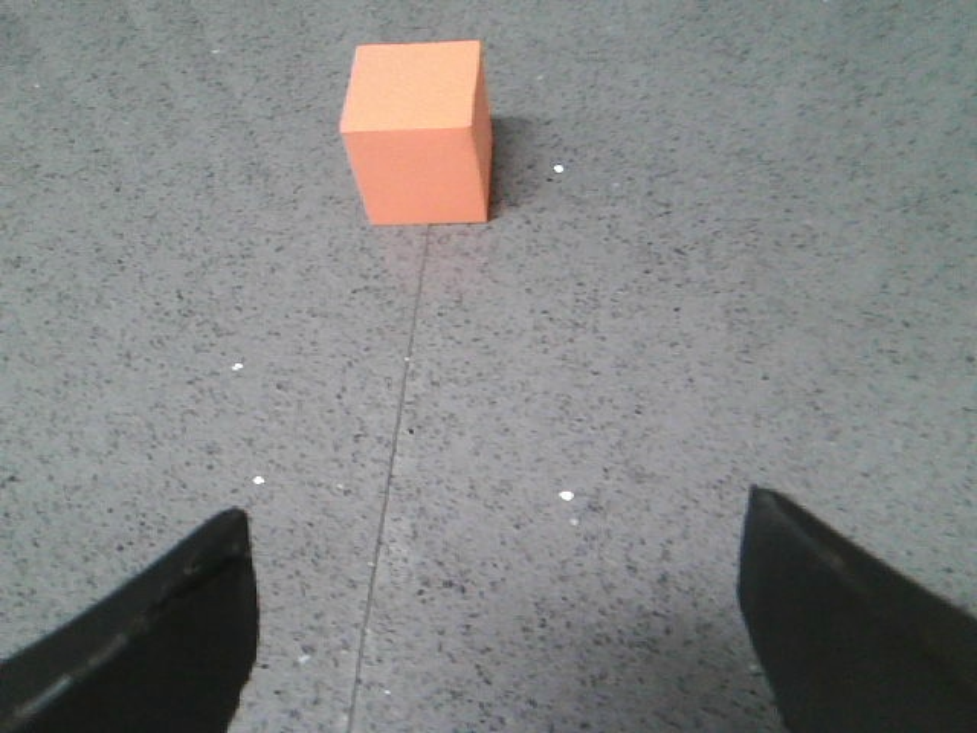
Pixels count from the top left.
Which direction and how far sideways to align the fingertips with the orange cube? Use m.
0.035 left
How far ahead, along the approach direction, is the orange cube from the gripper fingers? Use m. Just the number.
0.245
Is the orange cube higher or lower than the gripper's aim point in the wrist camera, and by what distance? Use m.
0.045 up
